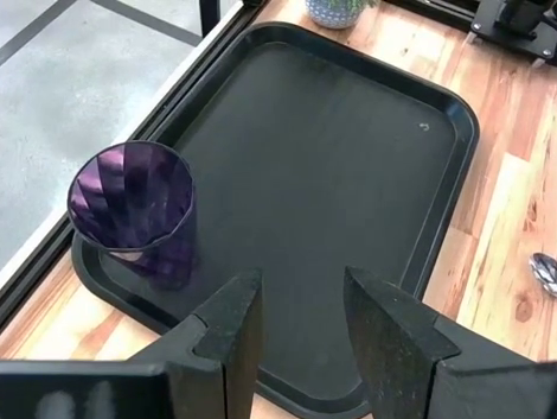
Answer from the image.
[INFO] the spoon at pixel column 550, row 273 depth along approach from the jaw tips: 11.3 inches.
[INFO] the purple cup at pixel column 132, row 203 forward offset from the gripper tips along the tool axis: 8.8 inches.
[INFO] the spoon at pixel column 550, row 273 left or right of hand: Right.
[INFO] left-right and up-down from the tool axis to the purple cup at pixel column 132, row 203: 5.3 inches left / 1.9 inches down.
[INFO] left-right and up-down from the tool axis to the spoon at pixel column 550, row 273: 11.9 inches right / 5.9 inches down.
